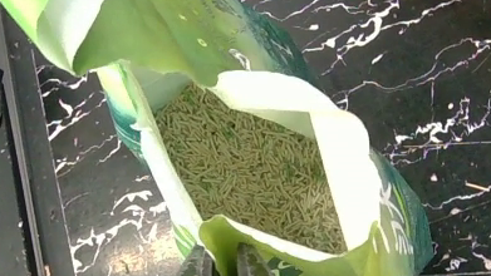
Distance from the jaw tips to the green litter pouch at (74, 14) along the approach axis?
About 0.9 cm
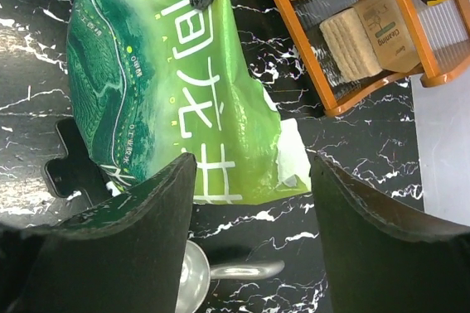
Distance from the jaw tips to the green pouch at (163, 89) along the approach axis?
About 6.7 cm
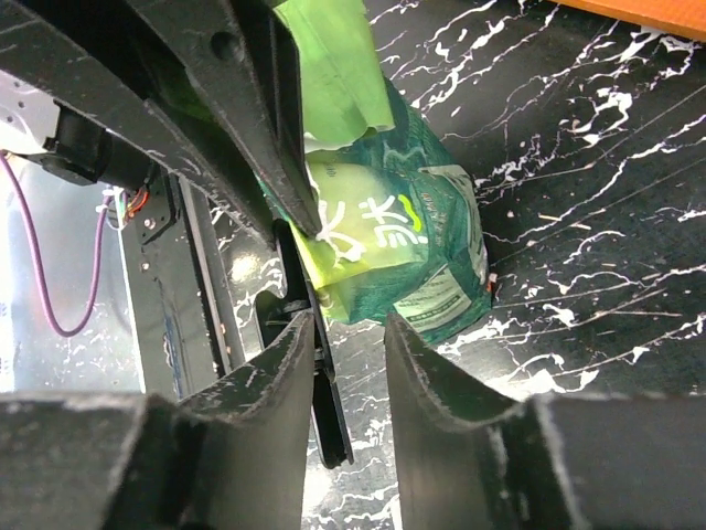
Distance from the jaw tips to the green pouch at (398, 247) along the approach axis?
About 5.6 cm
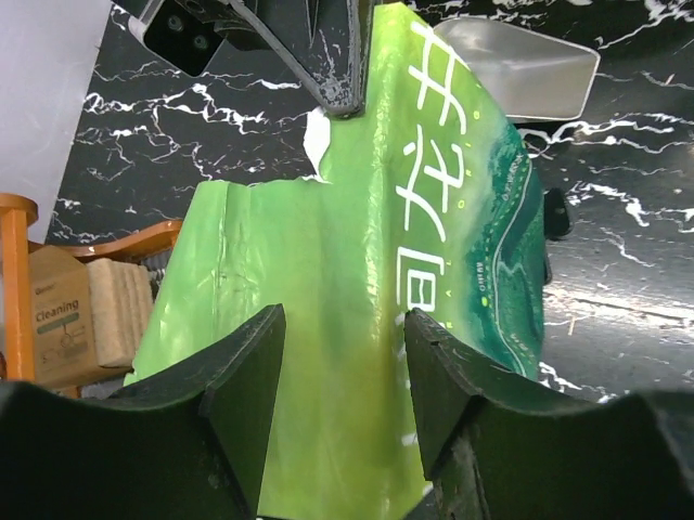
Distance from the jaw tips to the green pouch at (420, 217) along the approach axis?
About 3.9 cm
